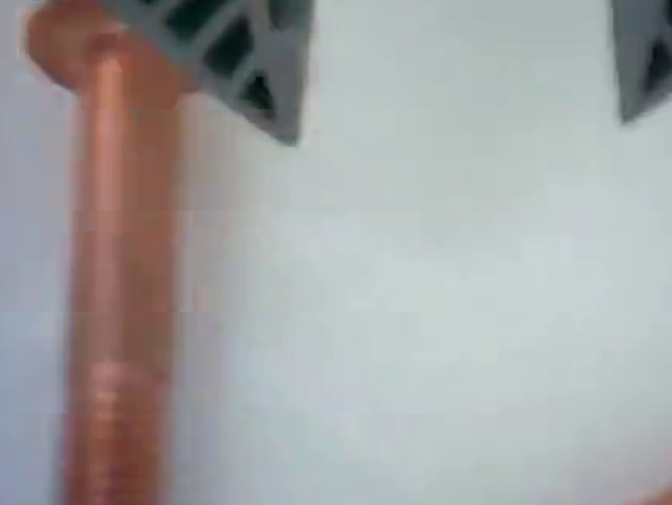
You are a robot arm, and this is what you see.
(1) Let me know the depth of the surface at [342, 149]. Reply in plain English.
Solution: Measured from the camera, the surface at [342, 149] is 6.5in away.
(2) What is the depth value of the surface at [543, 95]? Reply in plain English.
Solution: The surface at [543, 95] appears at a camera distance of 6.1in.
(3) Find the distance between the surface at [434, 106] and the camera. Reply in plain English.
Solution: In this image, the depth of the surface at [434, 106] is roughly 6.2in.
